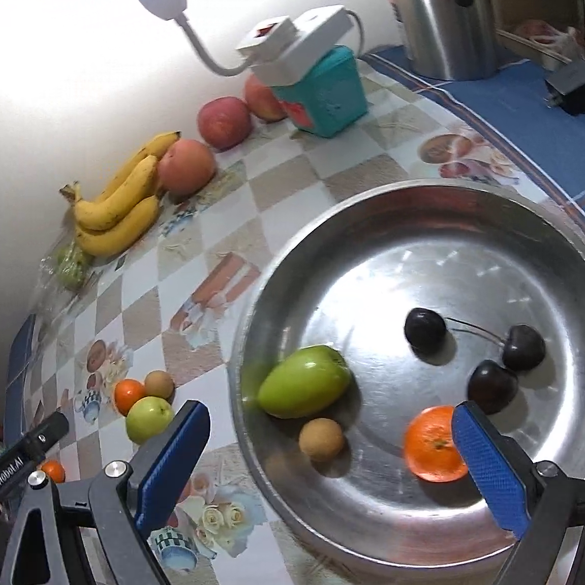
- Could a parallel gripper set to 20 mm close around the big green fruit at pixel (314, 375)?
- no
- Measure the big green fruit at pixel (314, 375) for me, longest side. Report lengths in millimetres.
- 56 mm
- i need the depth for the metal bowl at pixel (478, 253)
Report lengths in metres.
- 0.192 m
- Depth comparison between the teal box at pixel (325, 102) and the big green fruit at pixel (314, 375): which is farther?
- the teal box
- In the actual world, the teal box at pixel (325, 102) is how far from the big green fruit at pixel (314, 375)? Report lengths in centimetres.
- 25.9 cm
